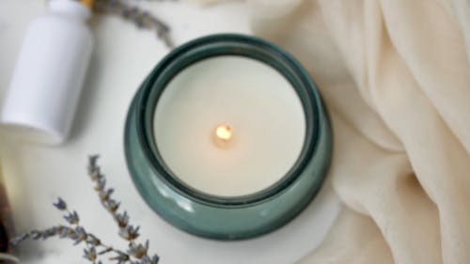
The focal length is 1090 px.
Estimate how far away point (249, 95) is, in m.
0.546
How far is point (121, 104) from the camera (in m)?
0.557
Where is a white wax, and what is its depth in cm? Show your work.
Location: (233, 108)
Opposite edges: (154, 121), (305, 129)
Size in pixels = sqrt((305 - 154)**2 + (129 - 121)**2) = 151 px
Actual size ~ 7.4 cm
Distance from the camera = focal length * actual size / size in pixels = 1090 * 7.4 / 151 = 53.4 cm
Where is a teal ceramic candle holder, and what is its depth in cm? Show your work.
Location: (212, 206)
Opposite edges: (126, 131), (327, 168)
Size in pixels = sqrt((327 - 126)**2 + (168 - 131)**2) = 204 px
Actual size ~ 9.6 cm
Distance from the camera = focal length * actual size / size in pixels = 1090 * 9.6 / 204 = 51.3 cm
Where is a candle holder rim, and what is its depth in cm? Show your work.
Location: (229, 199)
Opposite edges: (137, 130), (321, 116)
Size in pixels = sqrt((321 - 137)**2 + (130 - 116)**2) = 185 px
Actual size ~ 8.4 cm
Distance from the camera = focal length * actual size / size in pixels = 1090 * 8.4 / 185 = 49.5 cm
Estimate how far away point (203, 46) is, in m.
0.529
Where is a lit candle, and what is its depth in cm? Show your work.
Location: (227, 138)
Opposite edges: (130, 108), (327, 166)
Size in pixels = sqrt((327 - 130)**2 + (166 - 108)**2) = 205 px
Actual size ~ 10.0 cm
Distance from the camera = focal length * actual size / size in pixels = 1090 * 10.0 / 205 = 53.2 cm
